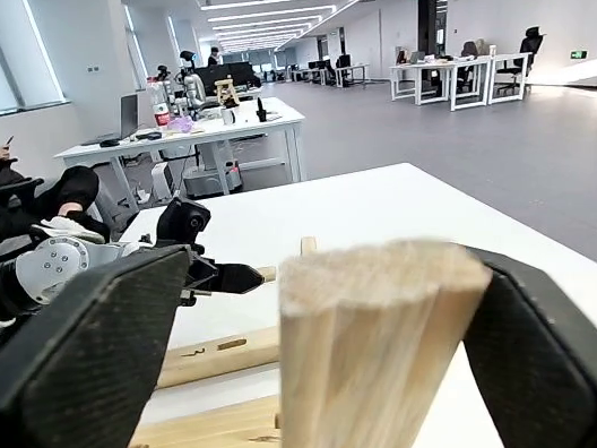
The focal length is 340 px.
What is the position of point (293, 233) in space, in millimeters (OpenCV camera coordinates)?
(-9, 19, 656)

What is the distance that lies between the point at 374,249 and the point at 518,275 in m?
0.03

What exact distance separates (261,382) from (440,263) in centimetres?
31.1

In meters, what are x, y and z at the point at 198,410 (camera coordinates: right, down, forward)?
(-0.093, 0.174, 0.319)

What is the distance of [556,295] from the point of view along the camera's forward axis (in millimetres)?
59

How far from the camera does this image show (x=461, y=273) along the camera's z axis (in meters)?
0.07

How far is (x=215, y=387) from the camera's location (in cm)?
33.7

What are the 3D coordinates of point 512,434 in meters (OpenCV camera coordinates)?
(0.039, 0.039, 0.061)

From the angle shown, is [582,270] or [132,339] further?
[582,270]

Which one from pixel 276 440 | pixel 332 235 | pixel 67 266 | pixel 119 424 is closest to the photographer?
pixel 119 424

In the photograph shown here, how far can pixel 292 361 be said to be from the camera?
0.07 m

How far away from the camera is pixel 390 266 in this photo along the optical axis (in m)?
0.07

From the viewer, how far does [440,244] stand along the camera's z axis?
0.07 metres

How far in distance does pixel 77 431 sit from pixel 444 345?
0.07m

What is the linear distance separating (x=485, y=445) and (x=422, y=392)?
24.9 centimetres

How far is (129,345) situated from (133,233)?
0.74 m

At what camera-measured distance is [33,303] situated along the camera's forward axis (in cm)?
34.3

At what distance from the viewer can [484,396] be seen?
70mm

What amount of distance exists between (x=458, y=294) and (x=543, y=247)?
522 mm

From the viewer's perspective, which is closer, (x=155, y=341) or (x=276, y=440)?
(x=155, y=341)

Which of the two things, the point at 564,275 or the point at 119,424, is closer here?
the point at 119,424

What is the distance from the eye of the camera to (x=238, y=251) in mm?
622

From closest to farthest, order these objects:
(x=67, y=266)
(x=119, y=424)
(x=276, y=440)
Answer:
(x=119, y=424) → (x=276, y=440) → (x=67, y=266)
